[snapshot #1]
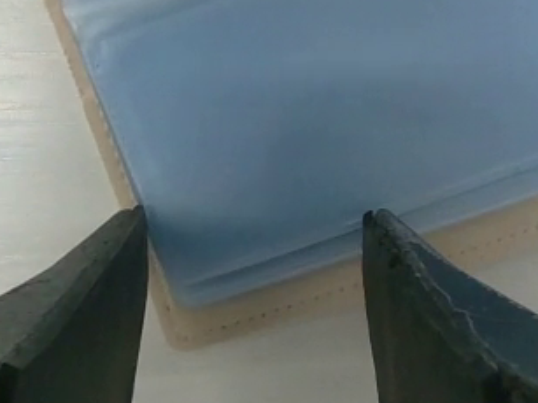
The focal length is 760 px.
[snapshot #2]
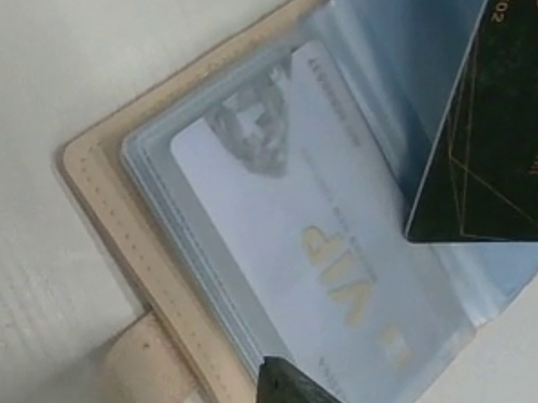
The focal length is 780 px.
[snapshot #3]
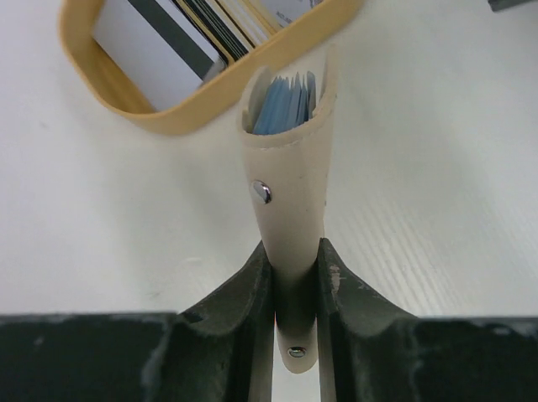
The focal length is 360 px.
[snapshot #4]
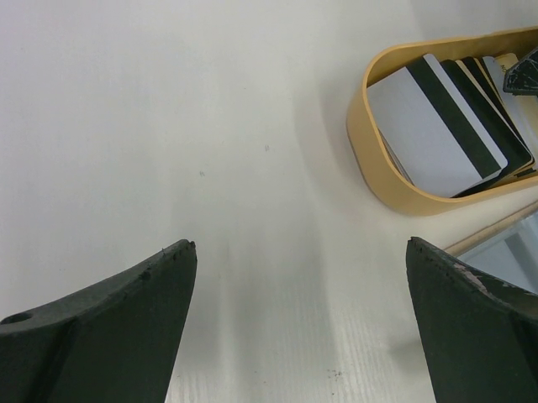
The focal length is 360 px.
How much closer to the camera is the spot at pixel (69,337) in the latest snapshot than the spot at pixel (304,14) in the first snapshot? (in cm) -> 6.7 cm.
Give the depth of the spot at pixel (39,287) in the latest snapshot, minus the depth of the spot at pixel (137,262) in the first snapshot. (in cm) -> 6.5 cm.
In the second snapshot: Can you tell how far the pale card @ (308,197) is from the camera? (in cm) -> 19.3 cm.
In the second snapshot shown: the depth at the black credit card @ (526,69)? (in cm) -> 20.1 cm.
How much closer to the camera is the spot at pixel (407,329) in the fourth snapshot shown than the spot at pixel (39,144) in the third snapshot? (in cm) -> 5.0 cm.
